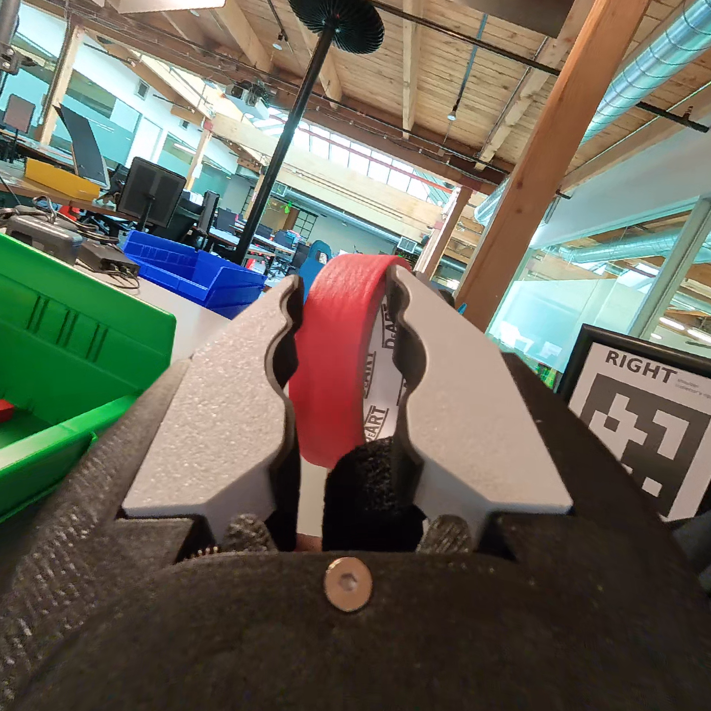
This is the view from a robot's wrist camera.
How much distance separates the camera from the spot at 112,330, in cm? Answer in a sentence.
The camera sees the spot at 112,330 at a depth of 25.9 cm.
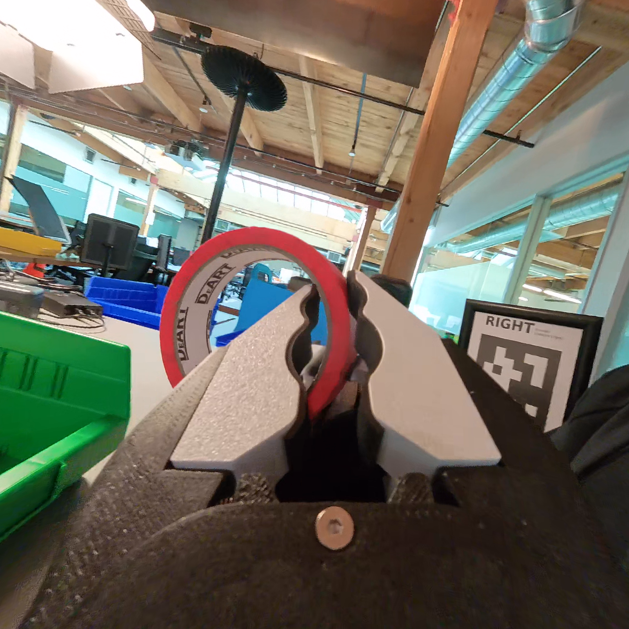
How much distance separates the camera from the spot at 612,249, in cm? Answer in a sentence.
The camera sees the spot at 612,249 at a depth of 183.8 cm.
